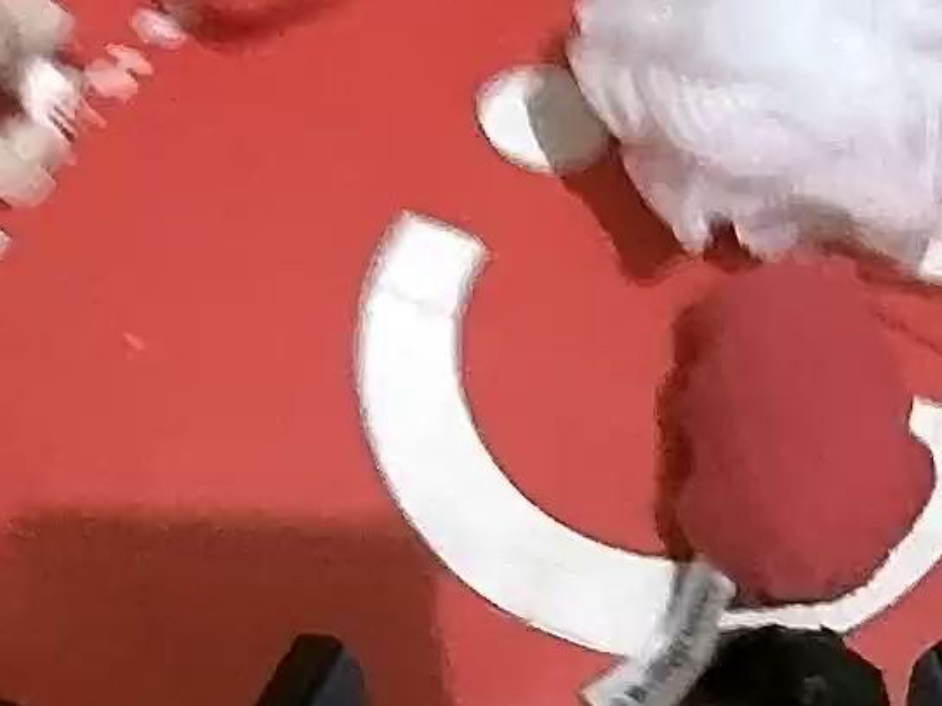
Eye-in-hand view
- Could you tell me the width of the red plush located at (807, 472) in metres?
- 0.043m wide.
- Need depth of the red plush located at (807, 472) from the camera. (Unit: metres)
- It's about 0.180m away.
